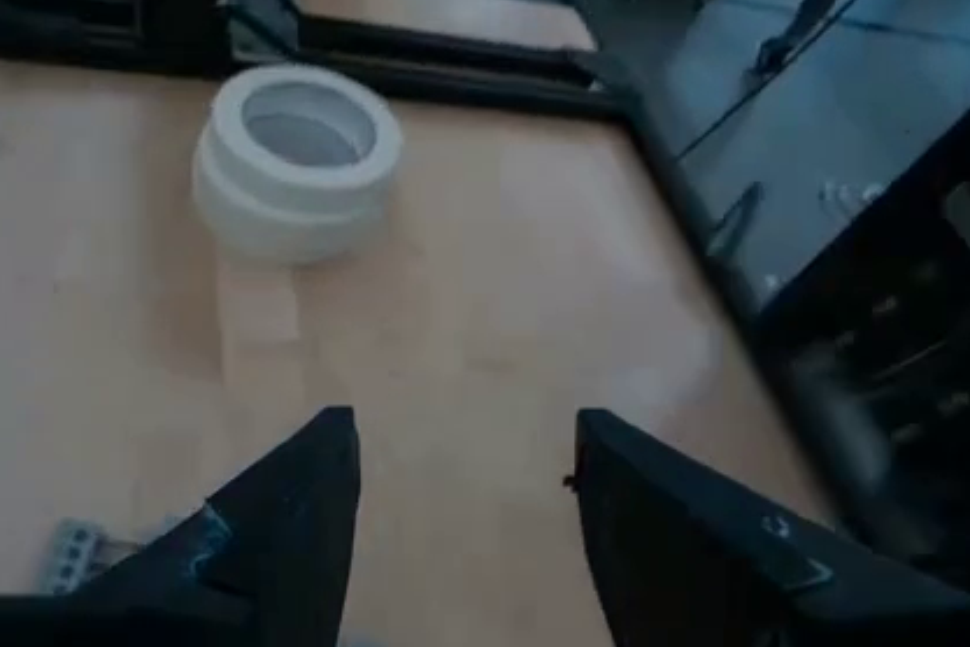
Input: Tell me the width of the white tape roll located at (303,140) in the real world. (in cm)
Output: I'd say 10.7 cm.
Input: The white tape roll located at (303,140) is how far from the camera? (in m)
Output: Close to 0.483 m.
